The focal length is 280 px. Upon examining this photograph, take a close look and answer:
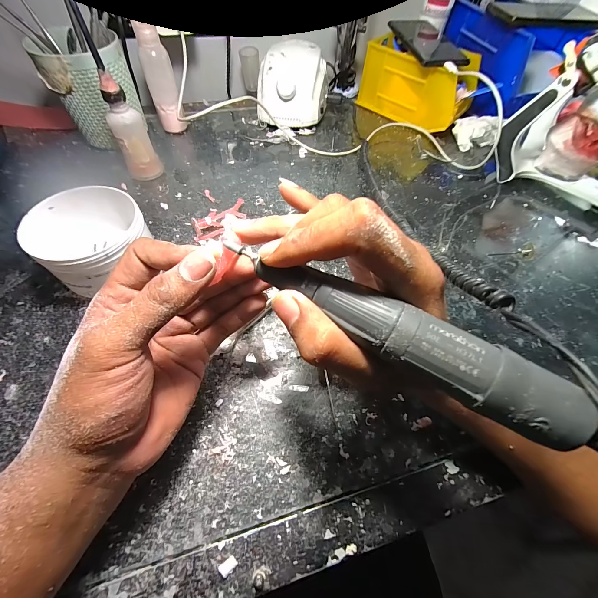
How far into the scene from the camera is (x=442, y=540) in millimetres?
826

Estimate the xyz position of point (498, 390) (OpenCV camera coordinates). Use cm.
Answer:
(7.3, 3.3, 10.1)

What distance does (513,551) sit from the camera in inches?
29.58

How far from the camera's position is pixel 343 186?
15.19 inches

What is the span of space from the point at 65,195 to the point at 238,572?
34.5 centimetres

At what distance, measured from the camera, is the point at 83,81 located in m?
0.318

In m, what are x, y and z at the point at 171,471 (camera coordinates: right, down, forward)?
(-0.092, 0.125, 0.199)

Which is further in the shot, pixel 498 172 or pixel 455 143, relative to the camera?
pixel 455 143

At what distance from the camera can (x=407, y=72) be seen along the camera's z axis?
0.426 meters

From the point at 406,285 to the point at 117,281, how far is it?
15.9 cm

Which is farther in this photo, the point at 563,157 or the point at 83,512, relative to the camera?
the point at 563,157

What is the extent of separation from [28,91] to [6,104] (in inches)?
2.08

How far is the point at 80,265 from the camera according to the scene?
225 mm

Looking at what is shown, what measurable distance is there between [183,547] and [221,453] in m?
0.056

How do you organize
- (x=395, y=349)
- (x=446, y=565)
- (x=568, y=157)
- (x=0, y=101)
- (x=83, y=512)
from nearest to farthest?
(x=395, y=349)
(x=83, y=512)
(x=568, y=157)
(x=0, y=101)
(x=446, y=565)

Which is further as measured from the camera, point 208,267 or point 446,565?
point 446,565

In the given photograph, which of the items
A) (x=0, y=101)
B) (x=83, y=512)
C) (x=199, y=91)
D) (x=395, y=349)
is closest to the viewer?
(x=395, y=349)

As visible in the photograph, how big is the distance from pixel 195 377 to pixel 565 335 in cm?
35.2

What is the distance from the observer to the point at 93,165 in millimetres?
377

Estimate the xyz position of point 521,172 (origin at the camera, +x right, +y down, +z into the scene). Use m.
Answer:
(0.317, -0.180, 0.392)

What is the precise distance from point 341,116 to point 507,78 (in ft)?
0.852

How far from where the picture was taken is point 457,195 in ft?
1.267

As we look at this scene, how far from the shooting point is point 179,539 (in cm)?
18.1
